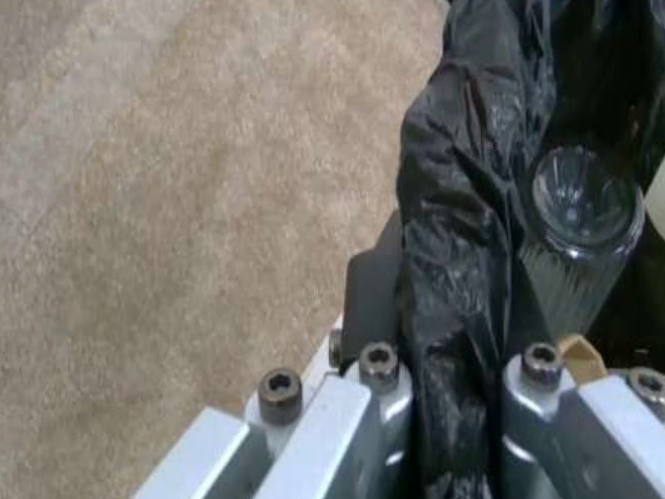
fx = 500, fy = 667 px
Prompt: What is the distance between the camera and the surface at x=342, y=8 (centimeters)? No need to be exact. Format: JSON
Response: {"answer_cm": 74}

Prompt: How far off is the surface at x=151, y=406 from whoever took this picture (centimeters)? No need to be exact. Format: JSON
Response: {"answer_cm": 47}

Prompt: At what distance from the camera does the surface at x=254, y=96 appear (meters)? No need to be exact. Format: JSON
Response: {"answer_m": 0.62}

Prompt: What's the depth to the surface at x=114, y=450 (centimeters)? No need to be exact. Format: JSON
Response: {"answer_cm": 44}

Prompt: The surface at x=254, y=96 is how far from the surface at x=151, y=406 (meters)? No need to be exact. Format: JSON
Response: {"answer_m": 0.30}

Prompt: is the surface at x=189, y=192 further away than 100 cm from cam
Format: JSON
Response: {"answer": false}

